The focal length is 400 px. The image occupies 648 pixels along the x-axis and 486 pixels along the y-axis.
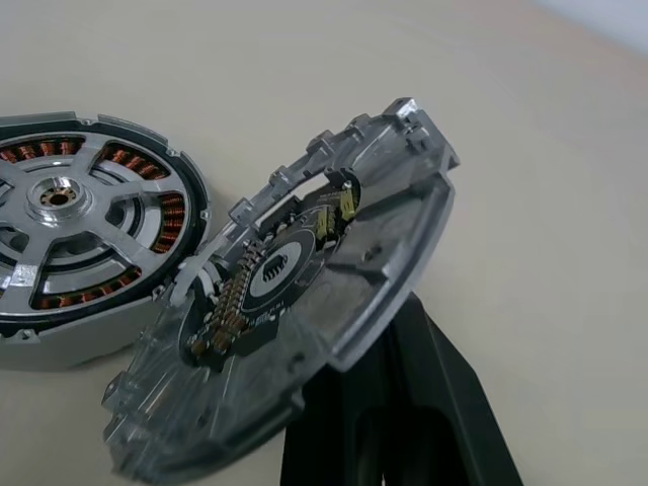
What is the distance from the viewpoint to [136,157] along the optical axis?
0.159 metres

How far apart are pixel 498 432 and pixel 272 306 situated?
4.7 centimetres

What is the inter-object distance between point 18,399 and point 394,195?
0.131 metres

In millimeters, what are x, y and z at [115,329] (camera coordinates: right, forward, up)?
(-66, 129, -27)

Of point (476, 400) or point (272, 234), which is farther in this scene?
point (272, 234)

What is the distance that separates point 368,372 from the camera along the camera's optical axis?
64 mm

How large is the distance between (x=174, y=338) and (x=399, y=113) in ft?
0.261

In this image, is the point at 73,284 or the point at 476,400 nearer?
the point at 476,400

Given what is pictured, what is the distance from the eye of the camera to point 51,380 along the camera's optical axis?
129mm

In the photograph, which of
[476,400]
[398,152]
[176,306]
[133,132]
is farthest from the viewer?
[133,132]

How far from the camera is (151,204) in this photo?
15.0 centimetres

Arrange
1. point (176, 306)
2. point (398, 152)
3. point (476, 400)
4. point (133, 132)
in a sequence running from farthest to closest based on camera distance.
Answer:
point (133, 132) > point (176, 306) > point (398, 152) > point (476, 400)

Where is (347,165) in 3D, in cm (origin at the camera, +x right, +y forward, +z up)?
(0.7, 9.6, 1.9)

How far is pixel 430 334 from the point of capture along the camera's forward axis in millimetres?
70

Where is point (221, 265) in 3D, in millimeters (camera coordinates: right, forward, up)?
(-30, 121, -6)

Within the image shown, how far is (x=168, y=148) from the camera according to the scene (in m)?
0.165

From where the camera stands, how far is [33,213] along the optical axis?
0.133 m

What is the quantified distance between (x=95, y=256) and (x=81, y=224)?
0.040 ft

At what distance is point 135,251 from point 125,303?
0.019m

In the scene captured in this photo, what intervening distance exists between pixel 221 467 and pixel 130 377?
54mm

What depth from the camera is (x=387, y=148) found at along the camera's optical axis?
0.283 ft

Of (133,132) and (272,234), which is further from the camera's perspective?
(133,132)

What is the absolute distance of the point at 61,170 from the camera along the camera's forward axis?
144 mm
